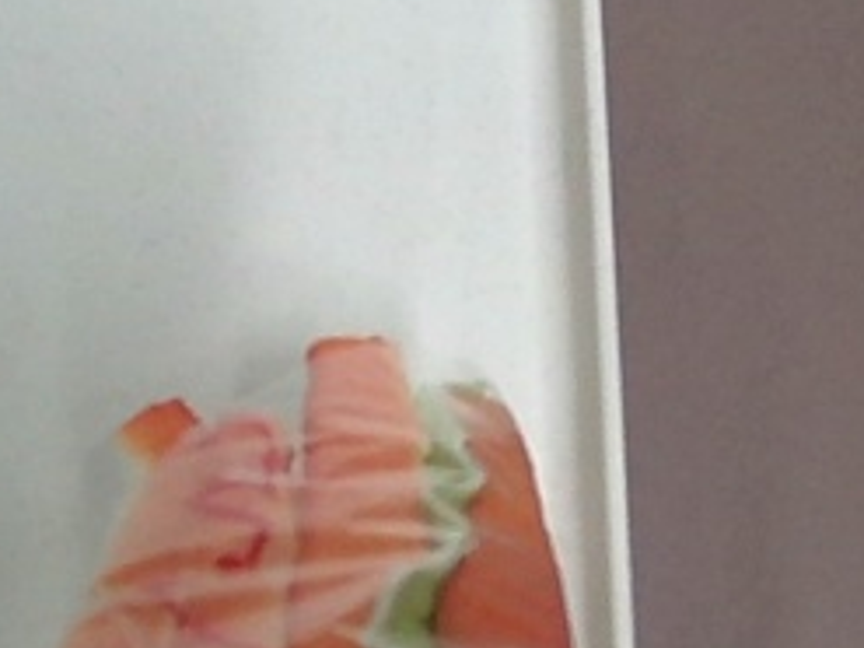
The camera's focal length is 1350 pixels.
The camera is 8.8 inches above the work surface.
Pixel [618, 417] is 0.0 inches above the work surface.
